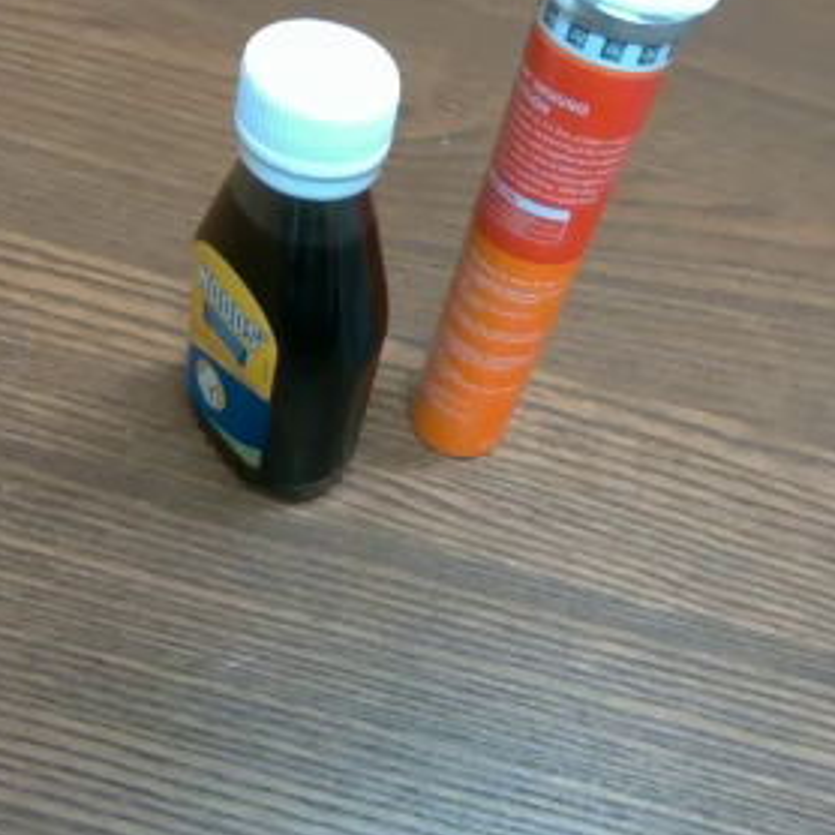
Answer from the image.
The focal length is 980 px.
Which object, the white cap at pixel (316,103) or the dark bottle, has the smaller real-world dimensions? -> white cap
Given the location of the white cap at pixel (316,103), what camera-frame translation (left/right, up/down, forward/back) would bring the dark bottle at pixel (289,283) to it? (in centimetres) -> 0.8 right, 2.8 up and 2.6 back
